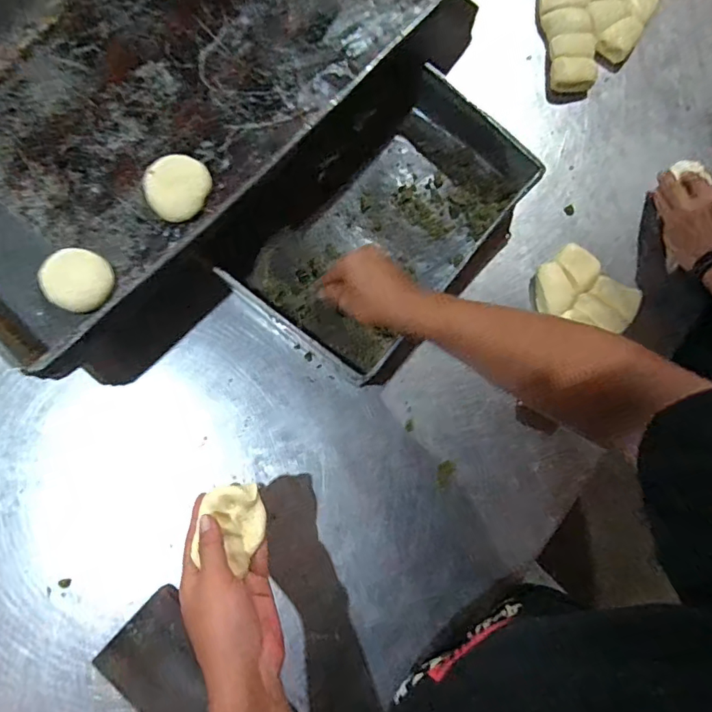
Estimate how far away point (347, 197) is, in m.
0.592
